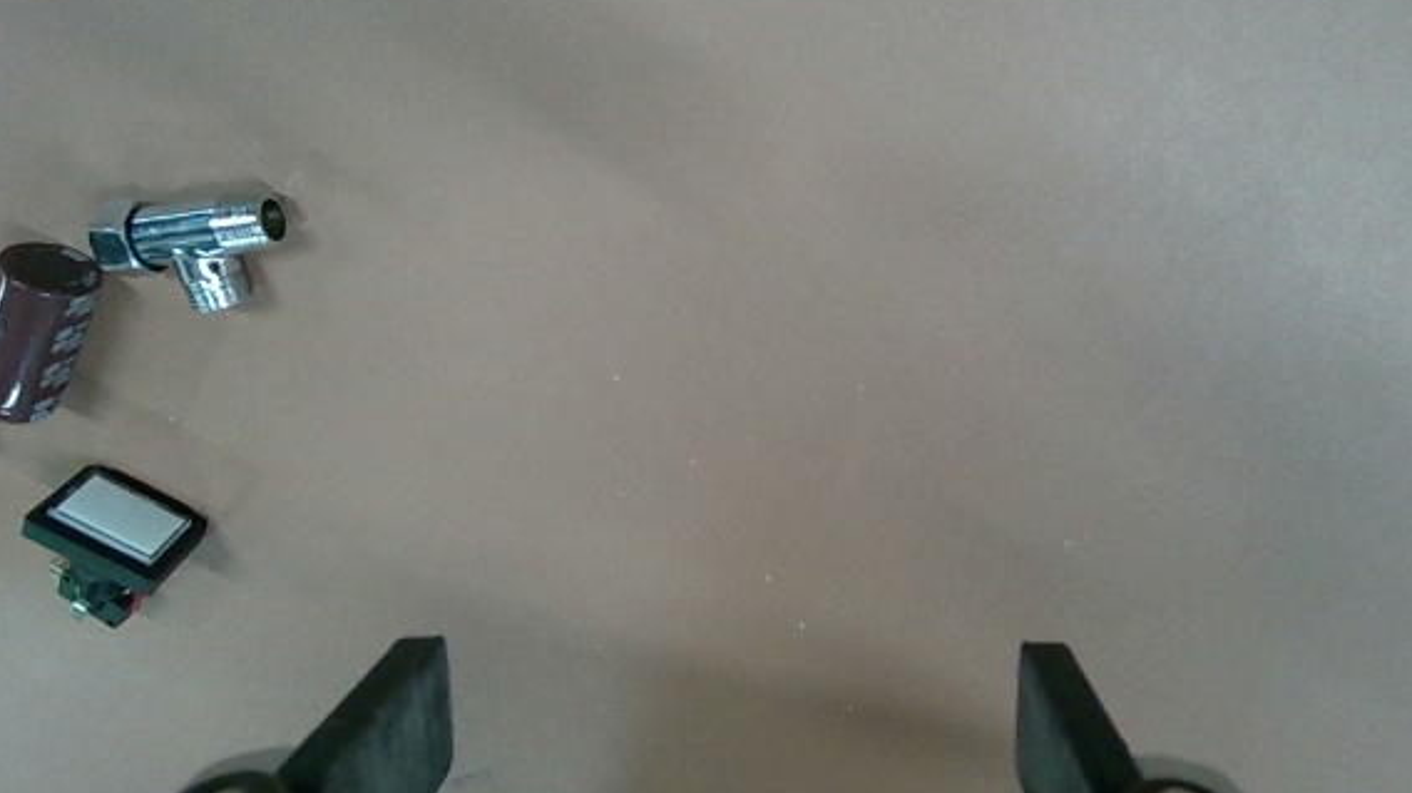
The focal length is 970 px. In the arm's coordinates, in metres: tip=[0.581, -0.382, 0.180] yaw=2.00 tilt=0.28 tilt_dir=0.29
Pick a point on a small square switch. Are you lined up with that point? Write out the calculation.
Small square switch: at (110, 530)
Where the gripper would land: (782, 320)
Error right in the image ≈ -0.253 m
Error up in the image ≈ -0.074 m
Image right, in the arm's axes = (cos(yaw), sin(yaw)) = (cos(2.00), sin(2.00)) = (-0.416, 0.909)
Image up, in the arm's axes = (-sin(yaw), cos(yaw)) = (-0.909, -0.416)
Move = error right × image right + error up × image up = -0.253 × (-0.416, 0.909) + (-0.074) × (-0.909, -0.416) = (0.173, -0.199) m
Target = tip + move = (0.581, -0.382) + (0.173, -0.199) = (0.754, -0.581) m
Length of the move = √(0.173² + (-0.199)²) = 0.264 m
Lined up (within 0.02 m)? 0.264 ≥ 0.02, so no
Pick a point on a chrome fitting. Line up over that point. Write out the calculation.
Chrome fitting: at (195, 242)
Where the gripper would land: (782, 320)
Error right in the image ≈ -0.194 m
Error up in the image ≈ 0.036 m
Image right, in the arm's axes = (cos(yaw), sin(yaw)) = (cos(2.00), sin(2.00)) = (-0.416, 0.909)
Image up, in the arm's axes = (-sin(yaw), cos(yaw)) = (-0.909, -0.416)
Move = error right × image right + error up × image up = -0.194 × (-0.416, 0.909) + 0.036 × (-0.909, -0.416) = (0.048, -0.191) m
Target = tip + move = (0.581, -0.382) + (0.048, -0.191) = (0.629, -0.573) m
Length of the move = √(0.048² + (-0.191)²) = 0.197 m
Lined up already (within 0.02 m)? 0.197 ≥ 0.02, so no
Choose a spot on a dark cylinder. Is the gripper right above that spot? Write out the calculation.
Dark cylinder: at (41, 326)
Where the gripper would land: (782, 320)
Error right in the image ≈ -0.253 m
Error up in the image ≈ 0.007 m
Image right, in the arm's axes = (cos(yaw), sin(yaw)) = (cos(2.00), sin(2.00)) = (-0.416, 0.909)
Image up, in the arm's axes = (-sin(yaw), cos(yaw)) = (-0.909, -0.416)
Move = error right × image right + error up × image up = -0.253 × (-0.416, 0.909) + 0.007 × (-0.909, -0.416) = (0.099, -0.233) m
Target = tip + move = (0.581, -0.382) + (0.099, -0.233) = (0.680, -0.615) m
Length of the move = √(0.099² + (-0.233)²) = 0.253 m
Lined up (within 0.02 m)? 0.253 ≥ 0.02, so no
